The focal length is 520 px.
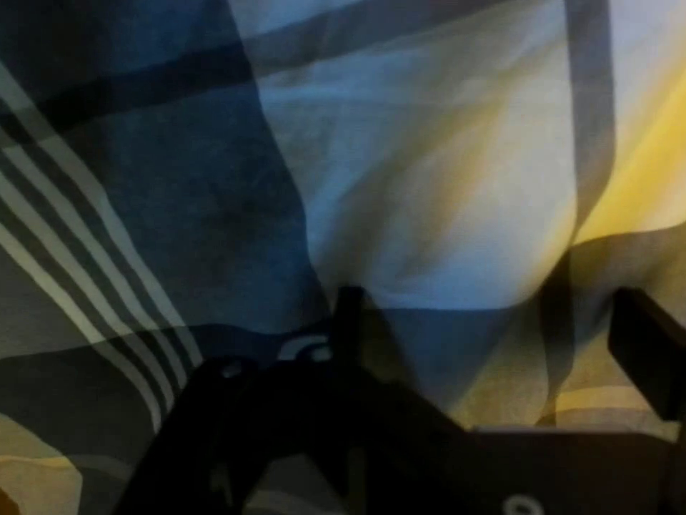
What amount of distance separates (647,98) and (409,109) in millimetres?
56

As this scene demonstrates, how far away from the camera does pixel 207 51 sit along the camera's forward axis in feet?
0.417

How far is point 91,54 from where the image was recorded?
0.132 metres

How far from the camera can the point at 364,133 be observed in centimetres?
13.0

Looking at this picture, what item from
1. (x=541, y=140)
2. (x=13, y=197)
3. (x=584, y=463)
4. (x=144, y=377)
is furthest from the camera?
(x=144, y=377)

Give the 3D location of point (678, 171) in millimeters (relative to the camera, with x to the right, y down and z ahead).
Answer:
(87, -22, 130)

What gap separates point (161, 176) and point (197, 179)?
0.010 metres

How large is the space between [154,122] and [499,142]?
88 millimetres

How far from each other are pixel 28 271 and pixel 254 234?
8.1cm

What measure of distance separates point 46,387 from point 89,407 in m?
0.018

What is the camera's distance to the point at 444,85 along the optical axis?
122mm

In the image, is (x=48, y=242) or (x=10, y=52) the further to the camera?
(x=48, y=242)

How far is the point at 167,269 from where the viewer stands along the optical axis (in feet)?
0.554

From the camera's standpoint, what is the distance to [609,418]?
18.0 cm

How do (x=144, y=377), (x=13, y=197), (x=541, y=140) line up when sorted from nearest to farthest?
(x=541, y=140)
(x=13, y=197)
(x=144, y=377)

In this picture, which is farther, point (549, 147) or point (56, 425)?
point (56, 425)

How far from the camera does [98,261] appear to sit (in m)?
0.173

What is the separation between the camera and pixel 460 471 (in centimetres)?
7.4

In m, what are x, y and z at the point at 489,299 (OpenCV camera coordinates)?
(0.042, 0.012, 0.146)

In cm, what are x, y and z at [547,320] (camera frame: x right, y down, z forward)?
(6.2, 1.9, 15.4)

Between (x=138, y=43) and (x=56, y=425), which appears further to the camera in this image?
(x=56, y=425)

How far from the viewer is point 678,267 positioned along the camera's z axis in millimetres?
147

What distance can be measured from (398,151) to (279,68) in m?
0.034
